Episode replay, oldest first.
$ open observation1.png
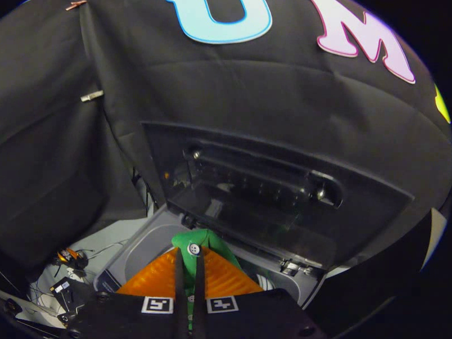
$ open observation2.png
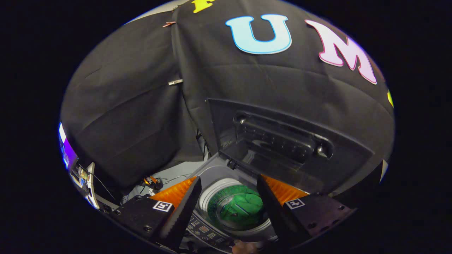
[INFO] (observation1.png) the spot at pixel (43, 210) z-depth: 53.5 cm
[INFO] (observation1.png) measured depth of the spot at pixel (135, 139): 77.3 cm
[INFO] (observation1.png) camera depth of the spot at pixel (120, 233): 83.9 cm
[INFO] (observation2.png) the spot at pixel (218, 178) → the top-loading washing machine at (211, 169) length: 4.8 cm
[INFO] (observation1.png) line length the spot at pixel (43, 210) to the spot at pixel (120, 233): 46.1 cm
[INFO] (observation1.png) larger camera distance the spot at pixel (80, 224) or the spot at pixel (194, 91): the spot at pixel (80, 224)
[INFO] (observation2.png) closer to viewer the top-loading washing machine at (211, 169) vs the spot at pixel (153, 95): the top-loading washing machine at (211, 169)
